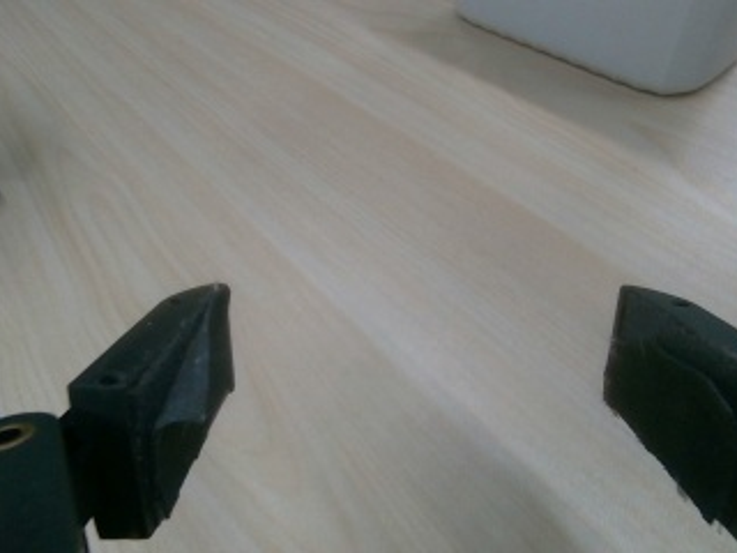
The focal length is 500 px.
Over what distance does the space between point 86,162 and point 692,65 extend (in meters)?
0.28

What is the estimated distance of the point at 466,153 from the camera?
218 mm

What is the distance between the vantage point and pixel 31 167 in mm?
253

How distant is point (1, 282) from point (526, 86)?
0.25 meters

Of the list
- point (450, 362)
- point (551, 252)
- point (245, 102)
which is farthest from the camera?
point (245, 102)

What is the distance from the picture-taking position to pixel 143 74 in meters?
0.29

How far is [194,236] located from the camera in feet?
0.69

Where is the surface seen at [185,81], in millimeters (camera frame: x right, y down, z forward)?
(-103, -110, 282)

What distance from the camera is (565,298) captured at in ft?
0.56

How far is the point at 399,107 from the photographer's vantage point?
0.797ft

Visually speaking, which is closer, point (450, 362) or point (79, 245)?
point (450, 362)

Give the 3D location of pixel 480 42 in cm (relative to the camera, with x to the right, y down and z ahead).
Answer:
(6.0, -12.5, 26.7)

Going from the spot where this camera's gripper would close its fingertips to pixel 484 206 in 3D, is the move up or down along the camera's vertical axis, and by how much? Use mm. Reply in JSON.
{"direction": "up", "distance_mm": 34}

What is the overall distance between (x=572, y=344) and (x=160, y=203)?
179 mm

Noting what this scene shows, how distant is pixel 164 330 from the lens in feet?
0.26

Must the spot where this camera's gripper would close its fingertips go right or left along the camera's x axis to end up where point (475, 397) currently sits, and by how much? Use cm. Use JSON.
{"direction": "right", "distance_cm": 2.3}

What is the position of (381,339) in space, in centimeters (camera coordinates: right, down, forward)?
(0.4, 2.1, 16.9)

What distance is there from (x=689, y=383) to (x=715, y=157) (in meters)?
0.17

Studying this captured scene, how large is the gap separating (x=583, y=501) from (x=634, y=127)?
159mm

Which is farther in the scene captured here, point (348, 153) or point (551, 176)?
point (348, 153)

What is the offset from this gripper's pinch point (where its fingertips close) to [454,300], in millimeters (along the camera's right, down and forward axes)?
(20, 2, 62)

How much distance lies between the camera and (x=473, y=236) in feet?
0.62

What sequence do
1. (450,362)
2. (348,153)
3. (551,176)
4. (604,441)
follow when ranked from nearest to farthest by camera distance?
1. (604,441)
2. (450,362)
3. (551,176)
4. (348,153)

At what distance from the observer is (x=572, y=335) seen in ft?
0.53

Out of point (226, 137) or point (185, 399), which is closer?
point (185, 399)

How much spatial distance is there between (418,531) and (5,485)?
106mm

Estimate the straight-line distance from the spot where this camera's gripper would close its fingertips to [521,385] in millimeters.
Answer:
62
